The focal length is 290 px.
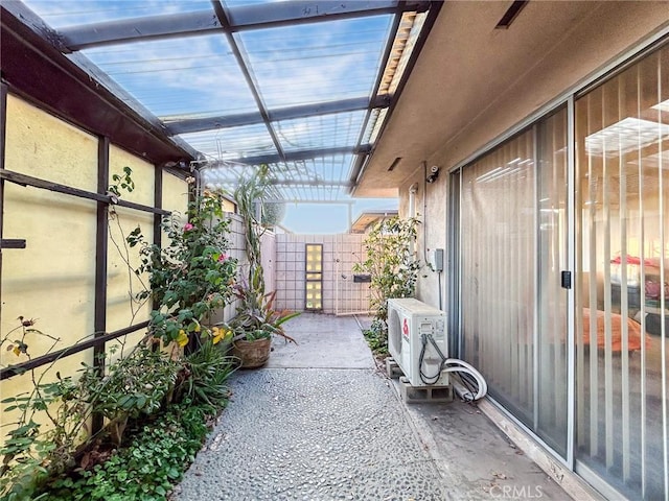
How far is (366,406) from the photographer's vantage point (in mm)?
2740

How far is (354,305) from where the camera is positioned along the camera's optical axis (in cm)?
690

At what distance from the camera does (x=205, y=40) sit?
1.71 m

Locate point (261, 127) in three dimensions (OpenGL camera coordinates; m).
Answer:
(-0.76, 1.29, -3.09)

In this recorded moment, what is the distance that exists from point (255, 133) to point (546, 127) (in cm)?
266

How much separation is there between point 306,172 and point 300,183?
2.28 ft

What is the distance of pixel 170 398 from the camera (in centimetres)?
248

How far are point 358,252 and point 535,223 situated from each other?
491 cm

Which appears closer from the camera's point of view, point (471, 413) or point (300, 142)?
point (471, 413)

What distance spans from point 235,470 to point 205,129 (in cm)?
279

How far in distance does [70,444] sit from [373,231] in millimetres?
4689

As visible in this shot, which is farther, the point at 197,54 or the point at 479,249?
the point at 479,249

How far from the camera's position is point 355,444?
218 cm

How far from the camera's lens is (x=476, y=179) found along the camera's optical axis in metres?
2.98

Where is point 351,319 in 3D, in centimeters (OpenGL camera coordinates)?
(37, -149, -630)

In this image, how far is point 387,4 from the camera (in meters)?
1.59

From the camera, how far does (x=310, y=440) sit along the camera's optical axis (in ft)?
7.30

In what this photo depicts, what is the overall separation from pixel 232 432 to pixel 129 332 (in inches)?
45.6

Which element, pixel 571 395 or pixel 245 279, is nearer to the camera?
pixel 571 395

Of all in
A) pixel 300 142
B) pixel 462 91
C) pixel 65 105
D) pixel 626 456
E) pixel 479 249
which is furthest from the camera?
pixel 300 142

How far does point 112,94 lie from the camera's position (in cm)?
193

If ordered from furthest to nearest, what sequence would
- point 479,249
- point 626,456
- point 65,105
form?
point 479,249 → point 65,105 → point 626,456

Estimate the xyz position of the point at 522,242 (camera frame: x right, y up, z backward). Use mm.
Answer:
(1459, 61, -2285)
